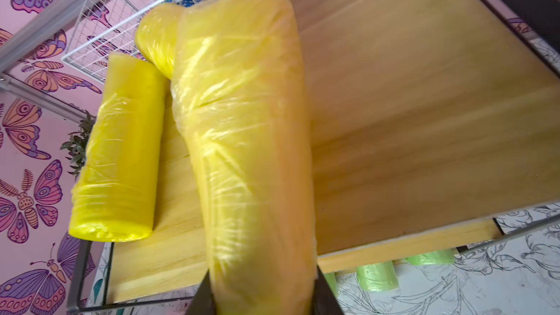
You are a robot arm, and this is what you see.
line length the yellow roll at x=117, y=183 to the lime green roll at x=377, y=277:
358 mm.
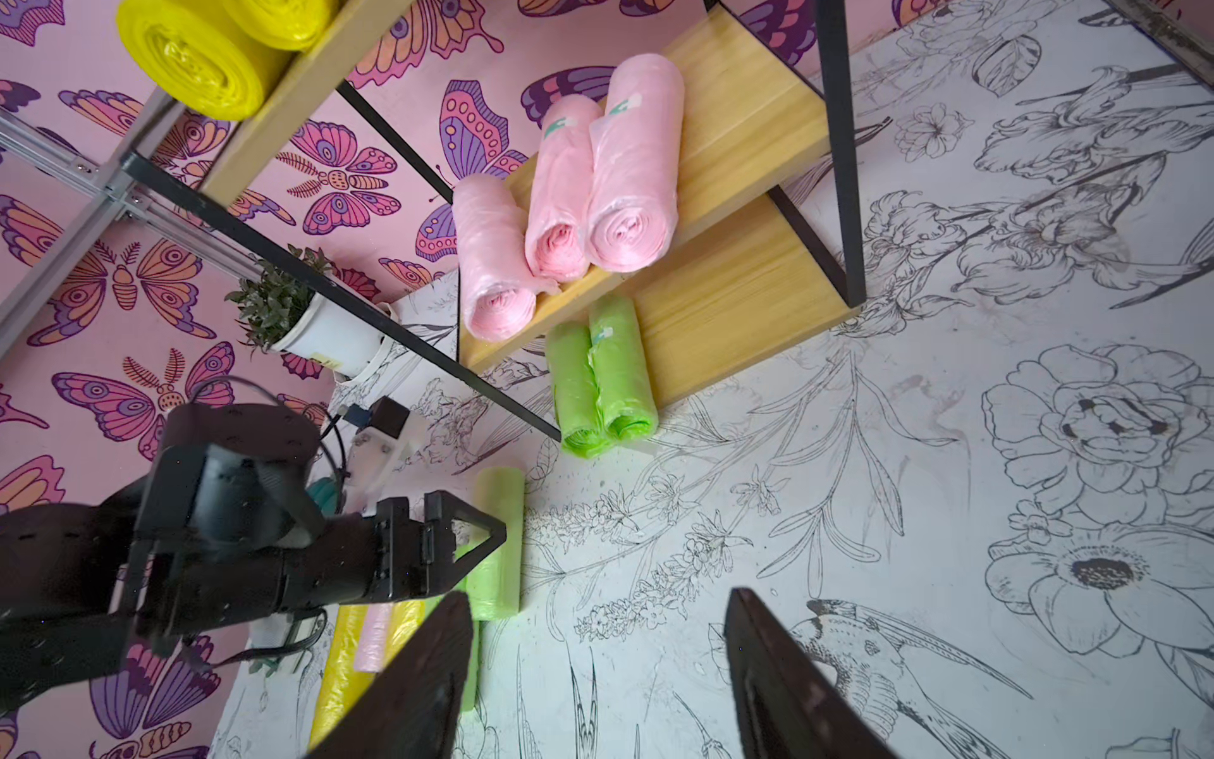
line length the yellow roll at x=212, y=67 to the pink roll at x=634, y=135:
207 mm.
